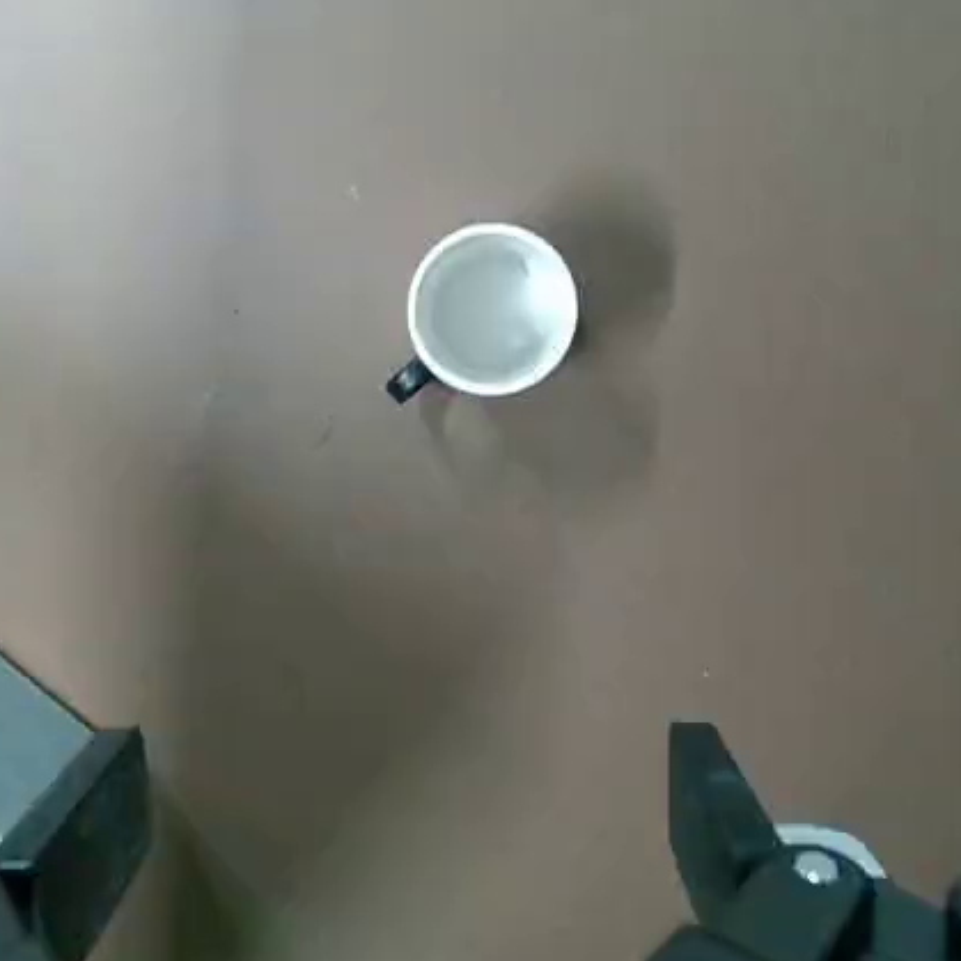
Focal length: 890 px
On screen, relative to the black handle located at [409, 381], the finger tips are lower.
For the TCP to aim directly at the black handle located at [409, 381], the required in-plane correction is 2 cm left and 4 cm up.
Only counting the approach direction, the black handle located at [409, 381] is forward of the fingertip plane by 37 cm.
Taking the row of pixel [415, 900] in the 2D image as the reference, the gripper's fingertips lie above it.
